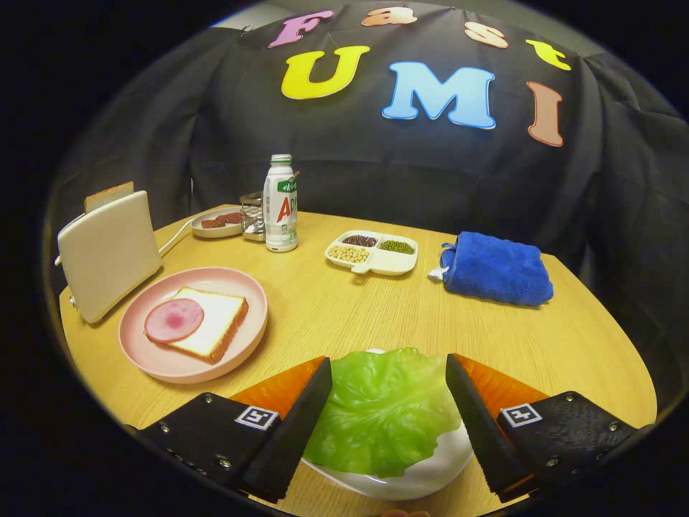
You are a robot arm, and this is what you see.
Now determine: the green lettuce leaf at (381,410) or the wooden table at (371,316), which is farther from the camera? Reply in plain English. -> My answer is the wooden table.
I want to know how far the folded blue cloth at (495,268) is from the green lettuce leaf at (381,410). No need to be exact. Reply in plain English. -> It's about 29 cm.
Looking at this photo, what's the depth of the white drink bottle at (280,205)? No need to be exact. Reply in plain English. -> It's about 41 cm away.
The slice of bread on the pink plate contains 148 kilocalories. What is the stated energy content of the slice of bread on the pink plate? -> 148 kilocalories
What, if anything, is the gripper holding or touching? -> The gripper appears to be holding a green lettuce leaf between its two fingers.
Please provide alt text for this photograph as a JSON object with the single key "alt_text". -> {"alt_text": "A wide-angle view past two gripper fingers of a wooden table set with food items, a toaster and a bottle, in front of a black curtain bearing colourful letters."}
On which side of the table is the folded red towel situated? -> The right side, but the towel is blue.
